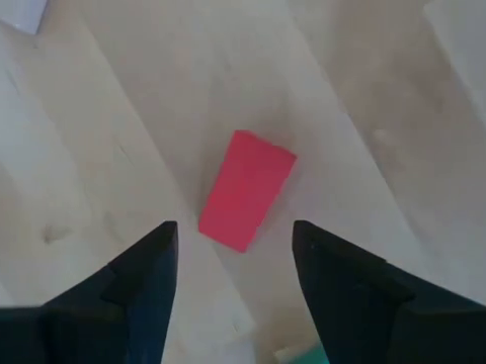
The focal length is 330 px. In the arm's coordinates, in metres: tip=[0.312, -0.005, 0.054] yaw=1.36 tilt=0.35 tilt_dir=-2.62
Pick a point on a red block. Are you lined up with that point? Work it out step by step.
Red block: at (247, 189)
Where the gripper would land: (255, 206)
Error right in the picture ≈ -0.004 m
Error up in the picture ≈ 0.008 m
Picture right, in the arm's axes = (cos(yaw), sin(yaw)) = (cos(1.36), sin(1.36)) = (0.209, 0.978)
Picture up, in the arm's axes = (-sin(yaw), cos(yaw)) = (-0.978, 0.209)
Move = error right · picture right + error up · picture up = -0.004 · (0.209, 0.978) + 0.008 · (-0.978, 0.209) = (-0.009, -0.002) m
Goal = tip + move = (0.312, -0.005) + (-0.009, -0.002) = (0.303, -0.007) m
Distance to move = √((-0.009)² + (-0.002)²) = 0.009 m
Lined up (within 0.02 m)? 0.009 < 0.02, so yes
